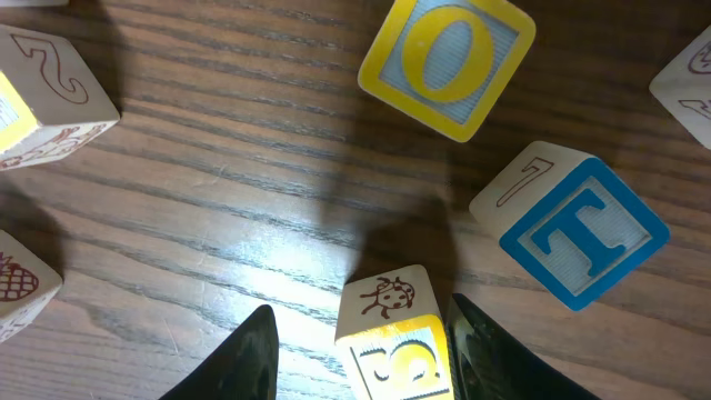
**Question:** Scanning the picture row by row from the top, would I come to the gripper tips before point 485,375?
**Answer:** Yes

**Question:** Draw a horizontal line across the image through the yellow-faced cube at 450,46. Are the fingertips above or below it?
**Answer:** Below

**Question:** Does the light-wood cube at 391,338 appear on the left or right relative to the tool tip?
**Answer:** Right

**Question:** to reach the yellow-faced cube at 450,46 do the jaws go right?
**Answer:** Yes

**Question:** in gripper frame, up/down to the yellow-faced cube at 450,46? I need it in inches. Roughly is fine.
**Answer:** 3 inches up

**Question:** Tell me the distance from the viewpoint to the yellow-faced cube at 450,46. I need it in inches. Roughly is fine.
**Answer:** 3 inches

